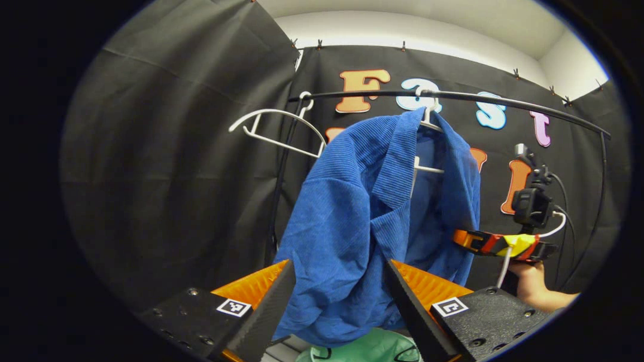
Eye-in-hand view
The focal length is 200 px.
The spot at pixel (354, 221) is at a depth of 24.4 cm.
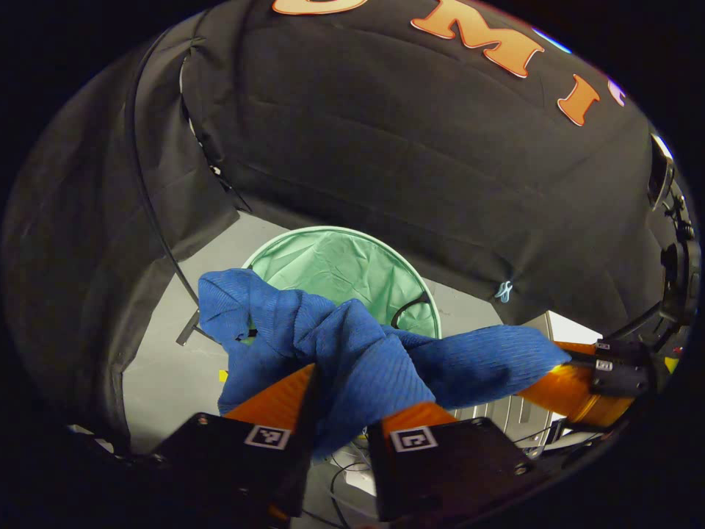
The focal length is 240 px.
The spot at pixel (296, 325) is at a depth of 16.7 cm.
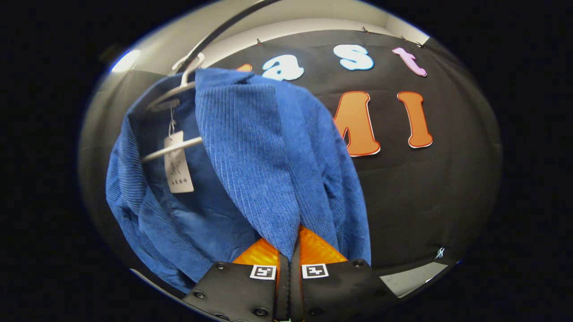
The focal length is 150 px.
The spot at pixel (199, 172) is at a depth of 16.1 cm.
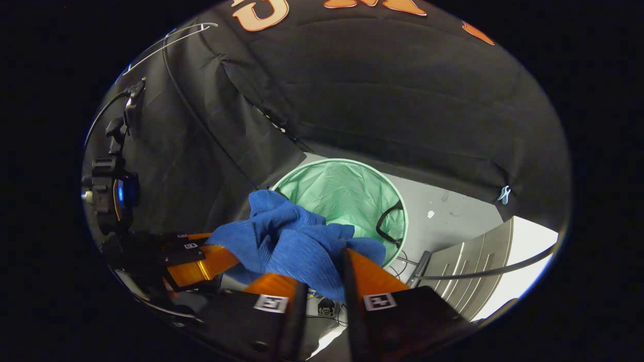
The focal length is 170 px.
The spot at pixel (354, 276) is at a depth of 9.4 cm.
